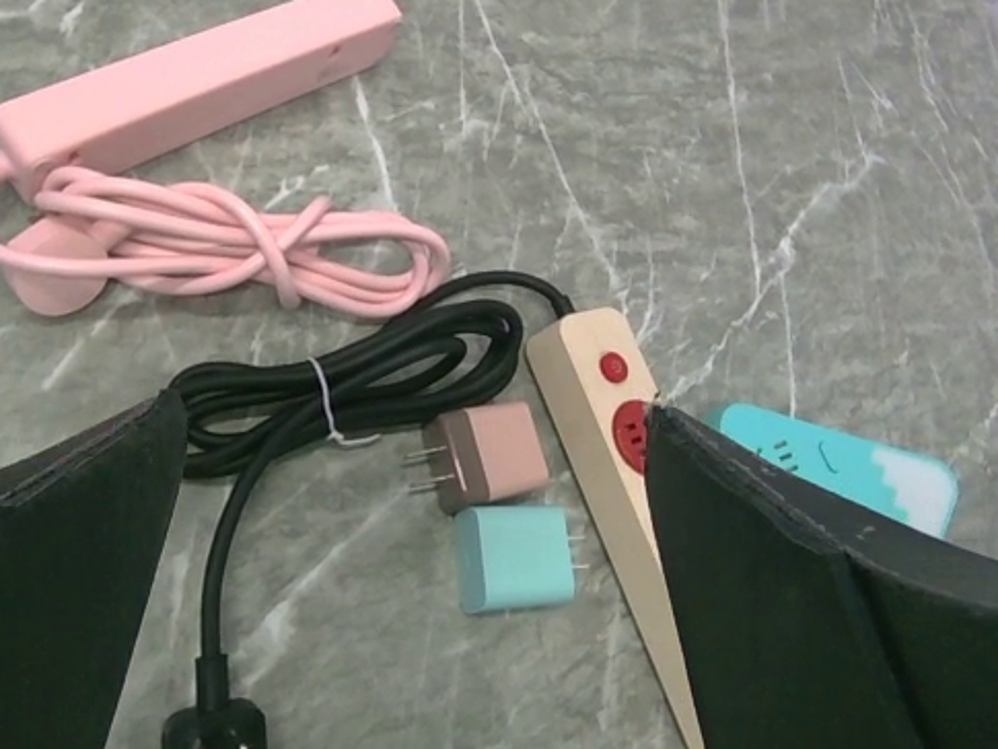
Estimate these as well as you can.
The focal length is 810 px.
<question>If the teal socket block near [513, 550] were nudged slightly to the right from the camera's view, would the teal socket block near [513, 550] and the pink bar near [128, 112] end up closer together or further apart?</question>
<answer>Further apart.</answer>
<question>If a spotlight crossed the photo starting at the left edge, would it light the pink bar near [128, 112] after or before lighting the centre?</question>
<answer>Before.</answer>
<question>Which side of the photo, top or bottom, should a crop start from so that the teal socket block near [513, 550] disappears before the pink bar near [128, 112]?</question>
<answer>Bottom.</answer>
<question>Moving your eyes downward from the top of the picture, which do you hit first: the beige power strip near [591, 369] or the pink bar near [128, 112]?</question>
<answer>The pink bar.</answer>
